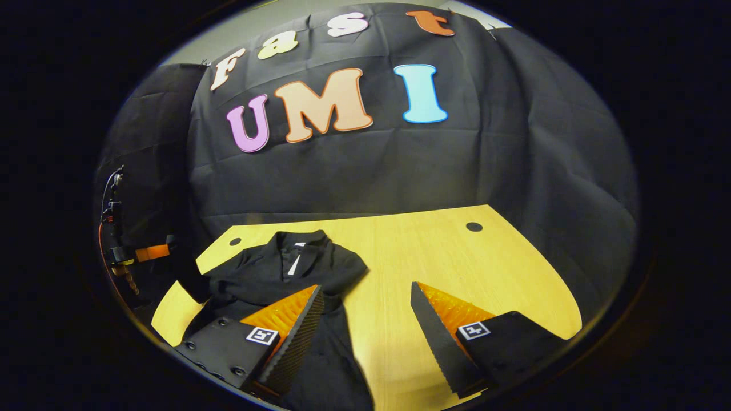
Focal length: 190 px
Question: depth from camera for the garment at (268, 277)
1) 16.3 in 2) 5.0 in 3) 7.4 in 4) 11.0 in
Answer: 1)

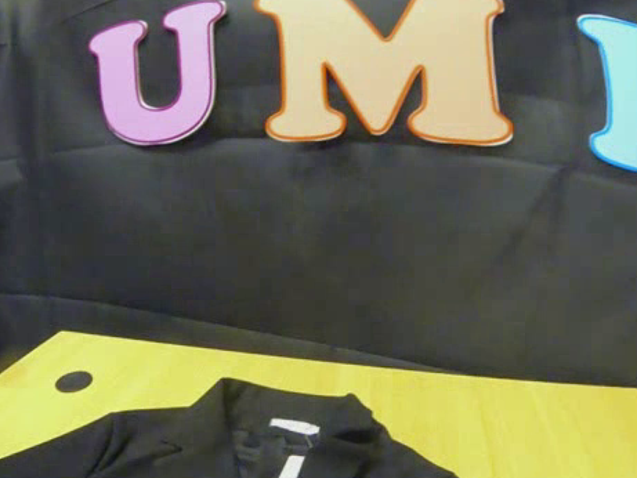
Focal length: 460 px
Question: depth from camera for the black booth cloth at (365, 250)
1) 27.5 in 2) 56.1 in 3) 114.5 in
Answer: 1)

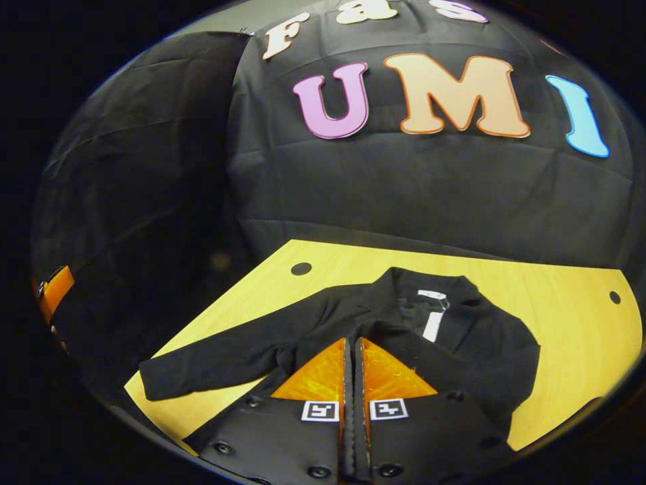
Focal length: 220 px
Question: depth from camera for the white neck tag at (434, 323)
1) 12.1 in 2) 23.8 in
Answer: 1)

